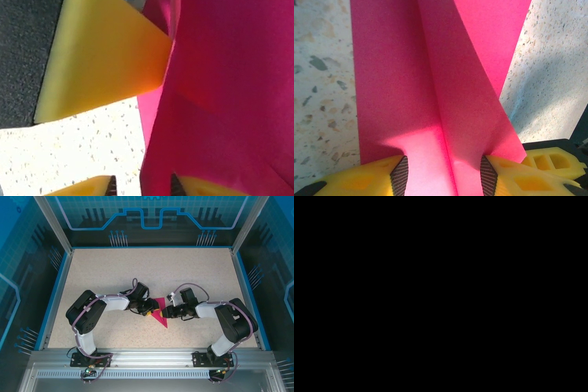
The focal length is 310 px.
Input: Should the hand be moved left or right to match up with the paper near x=280, y=42?
Output: right
Input: Looking at the wrist feed, should the fingers be moved up or down to point at the paper near x=280, y=42?
Output: up
